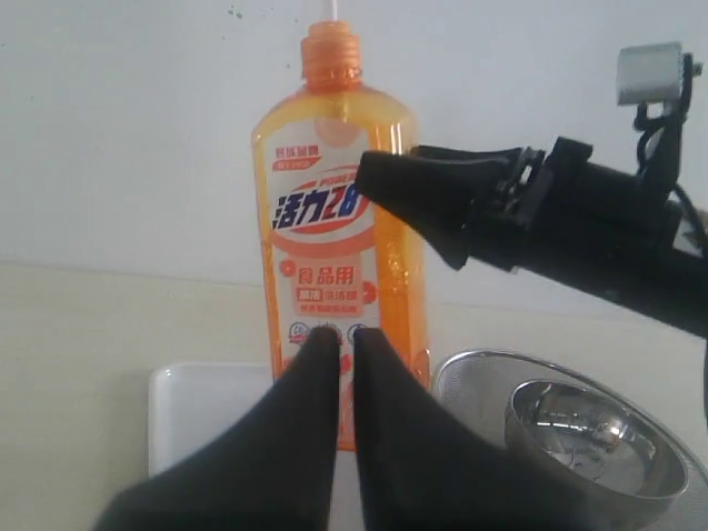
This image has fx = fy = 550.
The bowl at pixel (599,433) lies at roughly 48.3 centimeters from the camera.
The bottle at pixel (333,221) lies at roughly 28.2 centimeters from the camera.
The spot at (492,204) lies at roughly 26.9 centimeters from the camera.
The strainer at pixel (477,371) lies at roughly 51.9 centimeters from the camera.
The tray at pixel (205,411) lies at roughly 44.6 centimeters from the camera.
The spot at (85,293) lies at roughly 55.9 centimeters from the camera.
